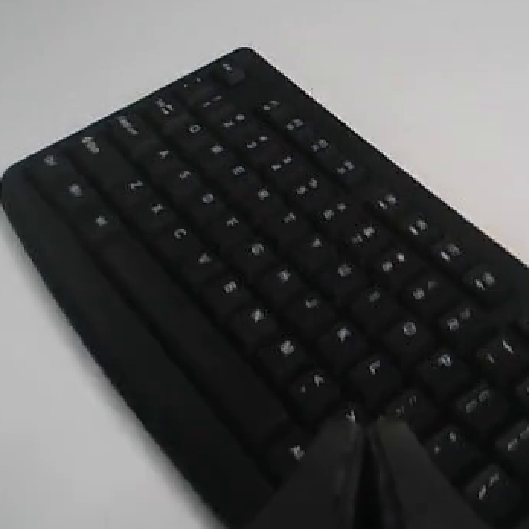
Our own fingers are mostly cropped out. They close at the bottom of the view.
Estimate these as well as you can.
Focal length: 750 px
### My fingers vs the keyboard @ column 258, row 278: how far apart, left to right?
left 36 millimeters

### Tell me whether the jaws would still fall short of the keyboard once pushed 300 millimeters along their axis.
no

